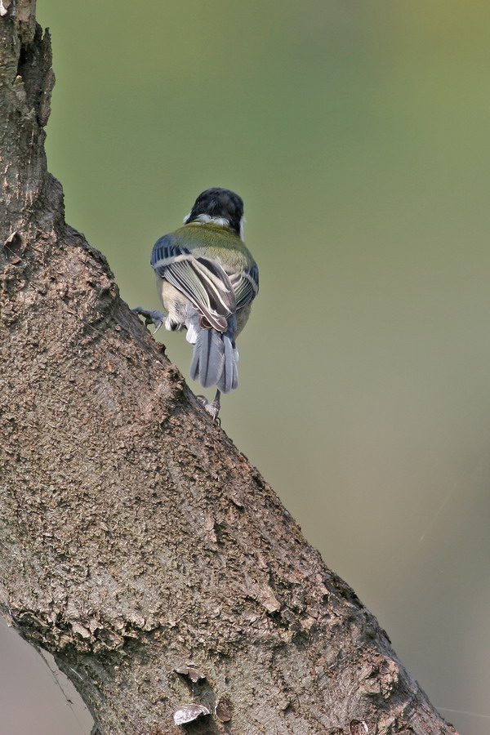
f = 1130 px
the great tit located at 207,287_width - 60 mm
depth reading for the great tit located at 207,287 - 519 mm
